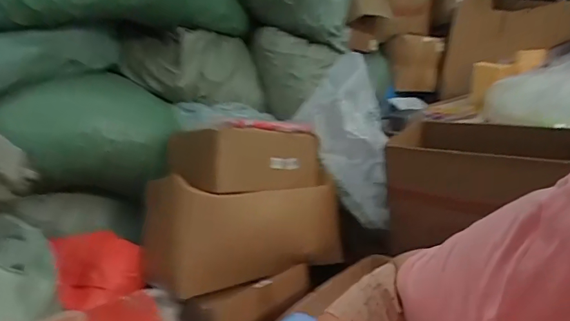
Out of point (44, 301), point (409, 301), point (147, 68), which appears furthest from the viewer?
point (147, 68)

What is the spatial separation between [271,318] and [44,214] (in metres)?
0.729

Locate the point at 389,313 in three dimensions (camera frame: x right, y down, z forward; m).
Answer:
(0.089, 0.130, 0.355)

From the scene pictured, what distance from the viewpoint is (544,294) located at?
0.615 ft

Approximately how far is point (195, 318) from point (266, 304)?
7.71 inches

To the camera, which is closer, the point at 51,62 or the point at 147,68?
the point at 51,62

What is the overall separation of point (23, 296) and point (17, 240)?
0.193 m

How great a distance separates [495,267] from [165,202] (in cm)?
103.9

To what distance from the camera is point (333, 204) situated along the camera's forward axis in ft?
4.228

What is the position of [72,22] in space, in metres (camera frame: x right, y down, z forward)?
(-0.583, -0.380, 1.147)

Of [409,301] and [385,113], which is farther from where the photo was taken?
[385,113]

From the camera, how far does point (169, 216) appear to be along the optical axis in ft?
3.822

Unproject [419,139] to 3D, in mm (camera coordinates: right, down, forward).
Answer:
(364, -57, 1132)

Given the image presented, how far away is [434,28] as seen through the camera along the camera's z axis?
190.9 cm

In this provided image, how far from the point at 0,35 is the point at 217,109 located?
0.591 m

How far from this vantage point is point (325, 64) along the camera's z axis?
58.93 inches

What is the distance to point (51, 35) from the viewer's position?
105.5 cm

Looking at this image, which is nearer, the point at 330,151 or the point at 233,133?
the point at 233,133

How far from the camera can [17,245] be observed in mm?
886

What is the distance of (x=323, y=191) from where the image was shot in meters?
1.236

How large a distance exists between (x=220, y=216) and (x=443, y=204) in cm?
57.6

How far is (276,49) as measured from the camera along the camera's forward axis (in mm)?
1554

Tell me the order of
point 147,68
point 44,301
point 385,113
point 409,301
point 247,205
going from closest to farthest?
1. point 409,301
2. point 44,301
3. point 247,205
4. point 147,68
5. point 385,113
